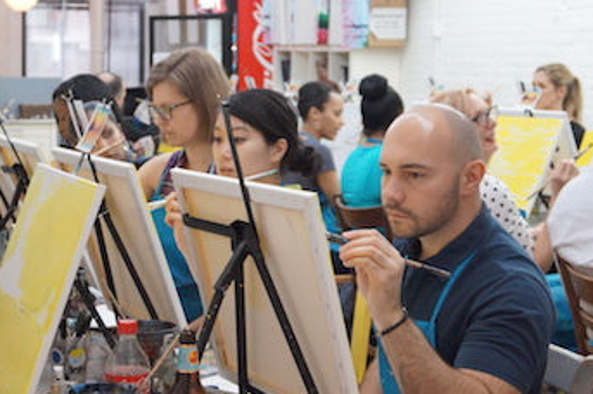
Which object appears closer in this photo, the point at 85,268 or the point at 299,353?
the point at 299,353

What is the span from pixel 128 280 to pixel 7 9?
43.2ft

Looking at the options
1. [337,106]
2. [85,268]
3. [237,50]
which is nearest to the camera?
[85,268]

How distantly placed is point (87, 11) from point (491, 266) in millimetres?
14254

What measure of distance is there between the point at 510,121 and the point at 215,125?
2715 mm

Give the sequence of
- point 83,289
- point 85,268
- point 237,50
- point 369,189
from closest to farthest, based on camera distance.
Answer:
point 83,289 → point 85,268 → point 369,189 → point 237,50

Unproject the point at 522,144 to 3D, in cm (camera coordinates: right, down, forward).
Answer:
(115, -27, 569)

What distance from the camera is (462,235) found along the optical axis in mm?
2202

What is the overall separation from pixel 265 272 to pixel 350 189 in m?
3.37

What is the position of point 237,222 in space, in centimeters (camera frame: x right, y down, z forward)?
(-10, 4, 191)

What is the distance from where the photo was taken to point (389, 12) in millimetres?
10570

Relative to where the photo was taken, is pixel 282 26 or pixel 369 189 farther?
pixel 282 26

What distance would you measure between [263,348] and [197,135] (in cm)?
164

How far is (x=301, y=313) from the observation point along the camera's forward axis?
1.83 meters

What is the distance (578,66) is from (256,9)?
494 cm

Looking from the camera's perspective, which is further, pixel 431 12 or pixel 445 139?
pixel 431 12

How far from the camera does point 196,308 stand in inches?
118

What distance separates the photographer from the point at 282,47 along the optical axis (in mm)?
12097

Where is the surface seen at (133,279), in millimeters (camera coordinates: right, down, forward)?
(-343, 173, 2348)

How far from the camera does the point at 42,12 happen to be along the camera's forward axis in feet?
50.8

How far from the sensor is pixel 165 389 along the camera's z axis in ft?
7.13

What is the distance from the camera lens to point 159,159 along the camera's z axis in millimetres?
4195

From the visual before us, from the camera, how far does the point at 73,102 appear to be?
11.7 feet
